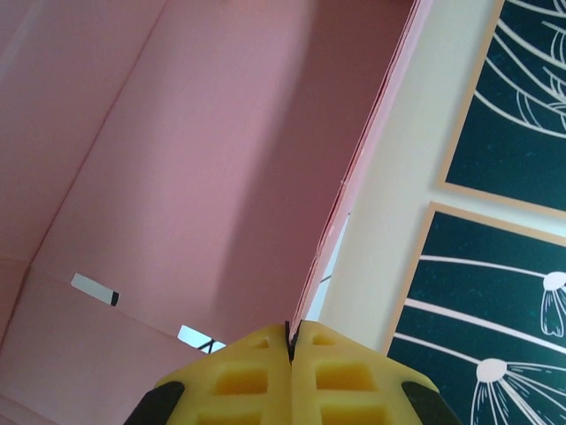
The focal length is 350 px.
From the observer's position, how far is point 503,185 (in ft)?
1.558

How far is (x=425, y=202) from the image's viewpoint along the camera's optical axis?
516mm

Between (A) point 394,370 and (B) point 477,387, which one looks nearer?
(A) point 394,370

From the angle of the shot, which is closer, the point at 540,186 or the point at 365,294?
the point at 540,186

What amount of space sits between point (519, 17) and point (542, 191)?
23.6 centimetres

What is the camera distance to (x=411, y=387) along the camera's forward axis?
6.1cm

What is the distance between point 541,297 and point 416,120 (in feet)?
0.966

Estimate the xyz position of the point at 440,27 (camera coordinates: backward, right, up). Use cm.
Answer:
(-50.4, 23.0, 27.5)

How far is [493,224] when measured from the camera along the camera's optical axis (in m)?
0.481

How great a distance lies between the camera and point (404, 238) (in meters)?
0.529

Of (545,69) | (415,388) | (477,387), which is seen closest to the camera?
(415,388)

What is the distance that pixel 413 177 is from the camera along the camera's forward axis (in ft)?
1.715

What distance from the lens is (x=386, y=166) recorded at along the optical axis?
0.538 metres

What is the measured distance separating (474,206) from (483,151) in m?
0.077

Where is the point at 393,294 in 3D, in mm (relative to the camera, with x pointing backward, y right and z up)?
(-537, 171, -120)

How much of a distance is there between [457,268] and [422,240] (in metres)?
0.062

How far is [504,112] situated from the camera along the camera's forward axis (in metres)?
0.473
